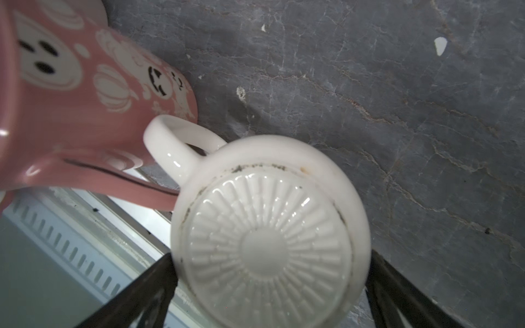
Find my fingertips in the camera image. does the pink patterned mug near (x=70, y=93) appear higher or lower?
higher
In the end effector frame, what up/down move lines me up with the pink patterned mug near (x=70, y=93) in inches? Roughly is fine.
up 3
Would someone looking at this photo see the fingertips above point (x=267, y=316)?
yes
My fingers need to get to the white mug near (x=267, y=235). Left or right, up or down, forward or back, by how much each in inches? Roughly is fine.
right 0, then up 1, then back 0
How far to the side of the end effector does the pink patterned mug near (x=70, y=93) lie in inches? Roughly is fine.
left 3
